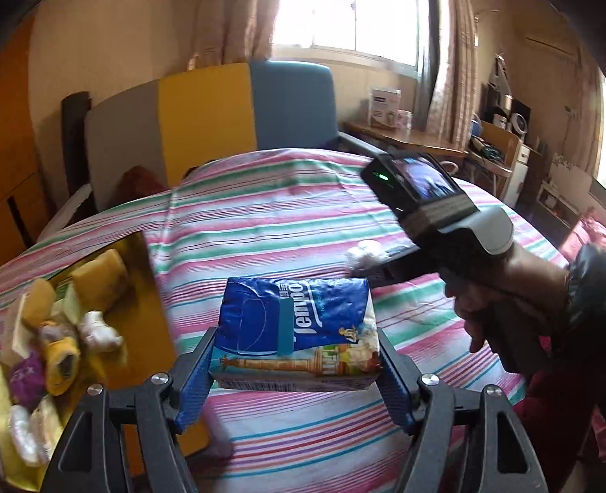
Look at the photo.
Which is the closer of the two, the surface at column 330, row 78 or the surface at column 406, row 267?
The surface at column 406, row 267.
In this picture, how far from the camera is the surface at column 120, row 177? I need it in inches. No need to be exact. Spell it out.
Thirty inches.
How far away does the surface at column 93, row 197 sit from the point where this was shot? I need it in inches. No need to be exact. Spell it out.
Twenty-nine inches.
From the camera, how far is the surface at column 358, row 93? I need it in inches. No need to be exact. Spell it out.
Forty-eight inches.
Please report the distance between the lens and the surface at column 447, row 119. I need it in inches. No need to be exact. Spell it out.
Fifty inches.
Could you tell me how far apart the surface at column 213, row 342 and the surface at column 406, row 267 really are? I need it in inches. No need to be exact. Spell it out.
Five inches.
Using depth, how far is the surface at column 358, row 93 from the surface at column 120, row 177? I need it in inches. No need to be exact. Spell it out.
Fifty-two inches.
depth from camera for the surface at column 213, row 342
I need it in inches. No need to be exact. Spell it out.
Four inches.
